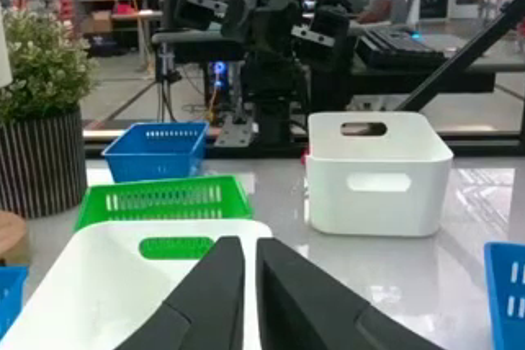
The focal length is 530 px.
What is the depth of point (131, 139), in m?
0.764
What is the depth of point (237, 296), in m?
0.077
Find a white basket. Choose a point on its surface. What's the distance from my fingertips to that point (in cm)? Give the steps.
Where the fingertips would meet: pixel (250, 259), depth ~ 11.0 cm
White basket: pixel (394, 200), depth ~ 53.9 cm
Ahead = object depth - fingertip depth = 53.9 - 11.0 = 42.9 cm
Right of the fingertips ~ 18.8 cm
Down from the fingertips ~ 1.5 cm
Total distance = sqrt(ahead**2 + right**2 + down**2) = sqrt(42.9**2 + 18.8**2 + 1.5**2) = 46.9 cm
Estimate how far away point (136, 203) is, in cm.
52.8
